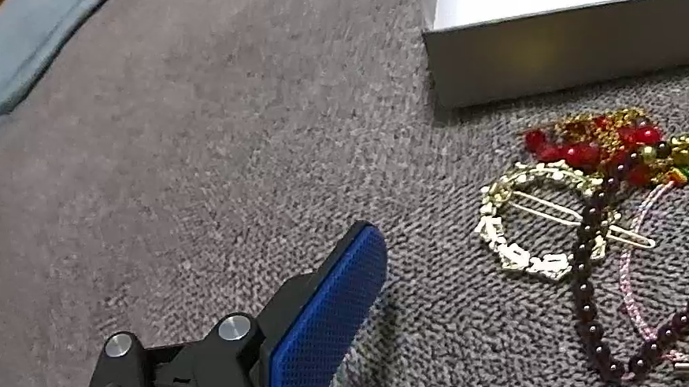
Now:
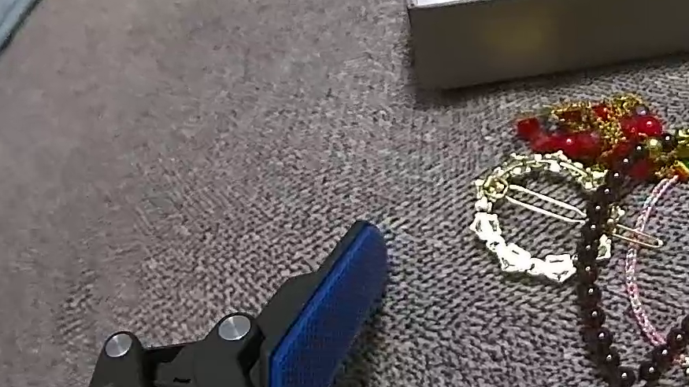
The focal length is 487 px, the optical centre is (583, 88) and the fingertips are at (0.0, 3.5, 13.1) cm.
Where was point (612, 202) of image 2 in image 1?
[607, 206]
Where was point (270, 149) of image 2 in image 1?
[298, 163]
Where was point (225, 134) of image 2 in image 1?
[257, 151]
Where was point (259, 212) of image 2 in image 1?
[286, 219]
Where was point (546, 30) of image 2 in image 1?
[555, 48]
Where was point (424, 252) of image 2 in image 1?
[433, 253]
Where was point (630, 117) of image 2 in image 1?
[629, 128]
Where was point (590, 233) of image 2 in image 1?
[585, 234]
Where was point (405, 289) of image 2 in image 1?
[415, 285]
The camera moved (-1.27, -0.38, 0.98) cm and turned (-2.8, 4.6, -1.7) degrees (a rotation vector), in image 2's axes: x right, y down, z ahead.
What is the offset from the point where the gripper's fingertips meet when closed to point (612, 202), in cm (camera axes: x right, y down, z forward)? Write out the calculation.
In image 1: (607, 206)
Lens distortion: small
Corrected for the turn = (607, 206) rotated by (2.8, -4.6, 1.7) degrees = (565, 181)
Disparity in x = 565 - 612 = -47 px
Pixels from centre = 565 - 583 = -18 px
Depth = (focal length × move right - pixels from centre × move ahead) / disparity = (487 × (-1.27) - (-18) × 0.98) / (-47) = (-618.49 - (-17.64)) / (-47) = -600.85 / (-47) = 12.8 cm
Right of the camera = (x - centre x) × depth / focal length = (612 - 583) × 12.8 / 487 = 0.8 cm
Down from the camera = (y - centre y) × depth / focal length = (202 - 88) × 12.8 / 487 = 3.0 cm
From the fingertips = (right, down, depth) - fingertips = (0.8, 3.0, 12.8) - (0.0, 3.5, 13.1) = (0.8, -0.5, -0.3) cm
Would the fingertips close on that exact spot? yes
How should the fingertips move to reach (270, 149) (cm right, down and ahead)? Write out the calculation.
In image 1: (298, 163)
Lens distortion: too large to triangulate
Depth by eye ≈ 14.4 cm
Right of the camera ≈ -10.9 cm
Down from the camera ≈ 2.1 cm
From the fingertips = (right, down, depth) - fingertips = (-10.9, 2.1, 14.4) - (0.0, 3.5, 13.1) = (-10.9, -1.4, 1.3) cm
Would the fingertips close on that exact spot? no
